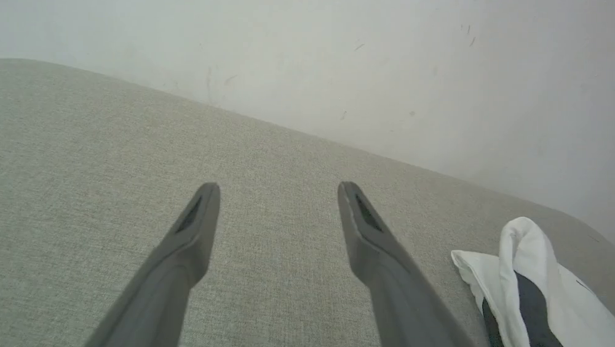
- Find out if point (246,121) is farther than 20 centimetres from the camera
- Yes
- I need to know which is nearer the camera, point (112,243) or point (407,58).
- Point (112,243)
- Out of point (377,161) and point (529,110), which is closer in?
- Point (377,161)
